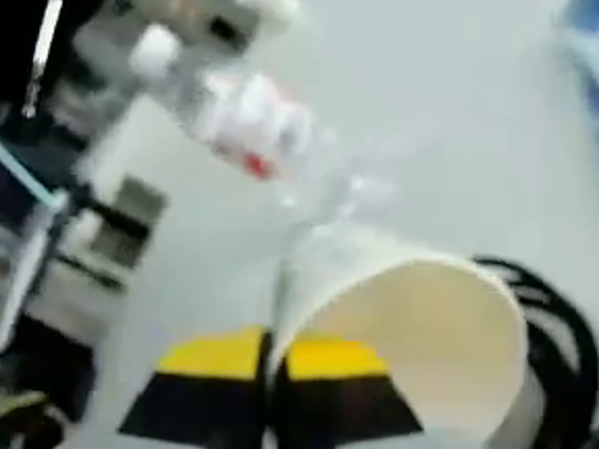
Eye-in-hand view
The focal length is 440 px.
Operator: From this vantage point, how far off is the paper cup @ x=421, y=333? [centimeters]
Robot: about 13.7 cm
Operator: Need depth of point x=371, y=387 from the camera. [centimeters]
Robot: about 9.0 cm
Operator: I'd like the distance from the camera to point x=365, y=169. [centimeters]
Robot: about 32.0 cm
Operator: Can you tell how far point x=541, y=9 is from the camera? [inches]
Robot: about 9.2 in
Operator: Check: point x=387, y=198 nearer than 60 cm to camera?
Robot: yes
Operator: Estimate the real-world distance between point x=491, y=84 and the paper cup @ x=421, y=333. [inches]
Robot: about 7.3 in
